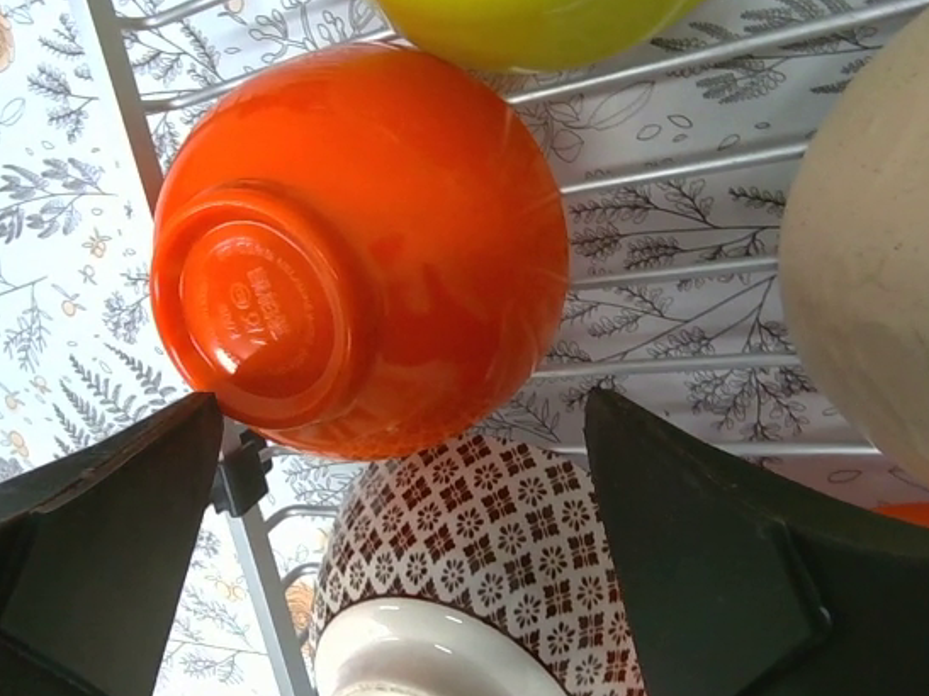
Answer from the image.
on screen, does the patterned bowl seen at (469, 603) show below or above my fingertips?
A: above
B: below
B
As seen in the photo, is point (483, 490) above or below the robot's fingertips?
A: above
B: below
B
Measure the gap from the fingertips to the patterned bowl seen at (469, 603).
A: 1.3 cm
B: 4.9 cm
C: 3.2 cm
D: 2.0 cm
B
